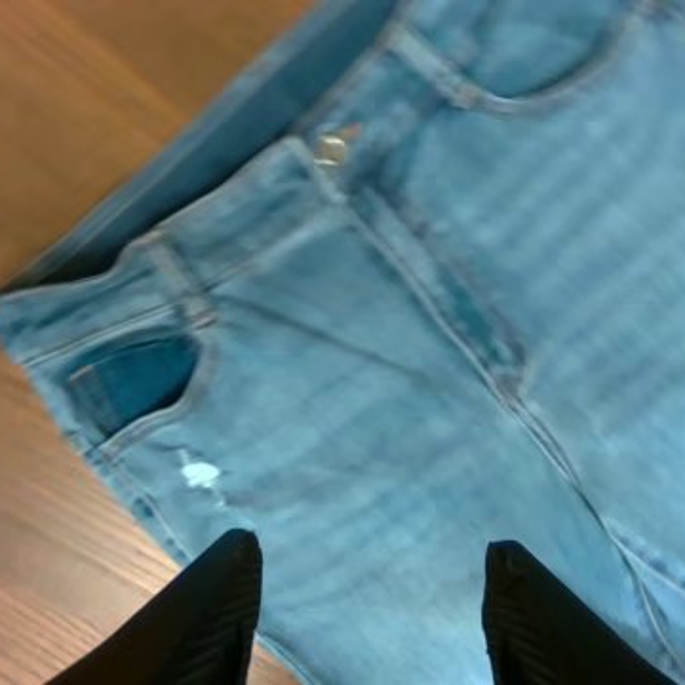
How far must the fingertips go to be at the jeans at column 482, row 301? Tell me briefly. Answer: Distance is 262 millimeters.
